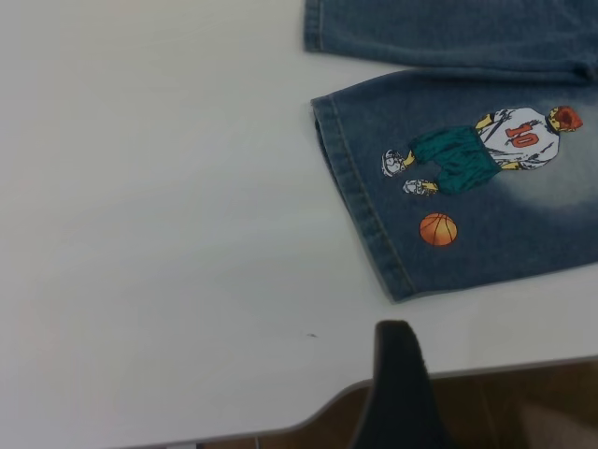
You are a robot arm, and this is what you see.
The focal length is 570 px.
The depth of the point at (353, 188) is 0.45 meters.
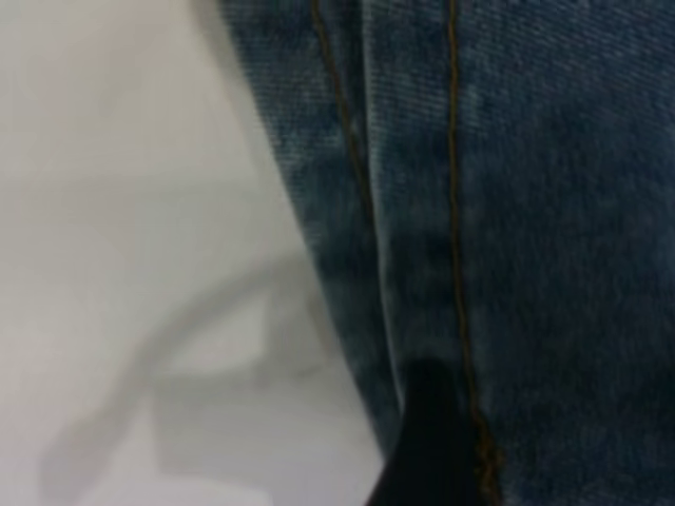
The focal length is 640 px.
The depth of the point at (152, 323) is 0.15 meters.
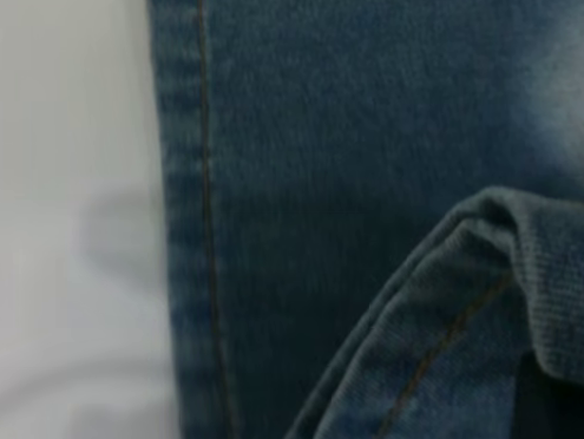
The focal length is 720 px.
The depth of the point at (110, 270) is 0.23 meters.
